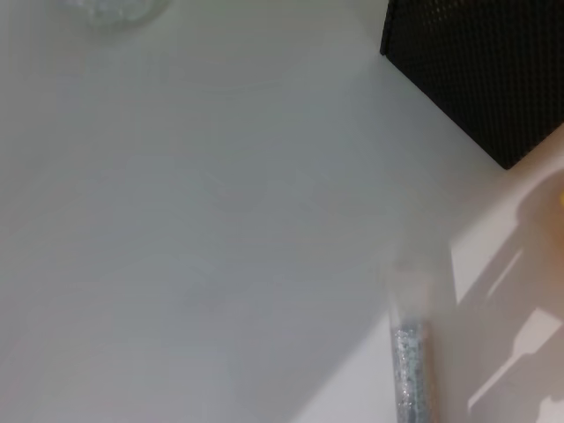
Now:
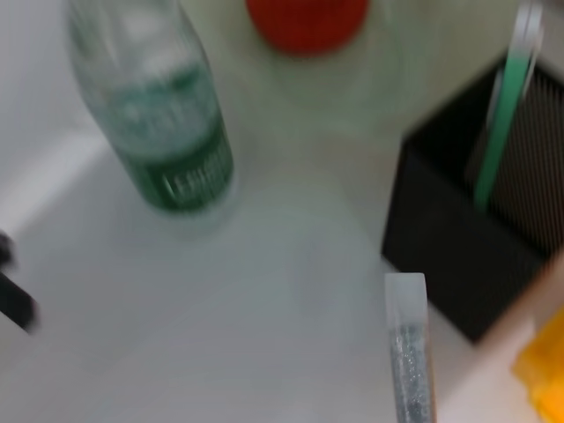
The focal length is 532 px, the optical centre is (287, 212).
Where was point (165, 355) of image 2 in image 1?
[86, 200]
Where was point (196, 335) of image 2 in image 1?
[127, 173]
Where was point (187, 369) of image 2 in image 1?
[117, 218]
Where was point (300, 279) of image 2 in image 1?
[267, 95]
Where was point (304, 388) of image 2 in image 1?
[273, 239]
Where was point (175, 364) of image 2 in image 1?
[101, 211]
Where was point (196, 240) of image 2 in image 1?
[120, 42]
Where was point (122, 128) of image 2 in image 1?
out of view
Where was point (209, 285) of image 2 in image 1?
[141, 106]
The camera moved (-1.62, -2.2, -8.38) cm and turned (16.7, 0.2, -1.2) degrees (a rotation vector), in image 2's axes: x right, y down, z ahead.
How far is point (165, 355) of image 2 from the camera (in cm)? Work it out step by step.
In image 1: (86, 200)
Lens distortion: small
With the camera's turn undone = (86, 200) rotated by (-16.7, -0.2, 1.2) degrees = (75, 354)
Disparity in x = 75 - 165 = -90 px
Pixels from centre = 75 - 287 = -212 px
Depth = (focal length · move right - pixels from centre · move ahead) / disparity = (532 · (-1.62) - (-212) · (-8.38)) / (-90) = (-861.84 - 1776.56) / (-90) = -2638.4 / (-90) = 29.3 cm
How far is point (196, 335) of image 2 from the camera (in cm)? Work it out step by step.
In image 1: (127, 173)
Lens distortion: small
With the camera's turn undone = (127, 173) rotated by (-16.7, -0.2, 1.2) degrees = (121, 327)
Disparity in x = 121 - 196 = -75 px
Pixels from centre = 121 - 287 = -166 px
Depth = (focal length · move right - pixels from centre · move ahead) / disparity = (532 · (-1.62) - (-166) · (-8.38)) / (-75) = (-861.84 - 1391.08) / (-75) = -2252.92 / (-75) = 30.0 cm
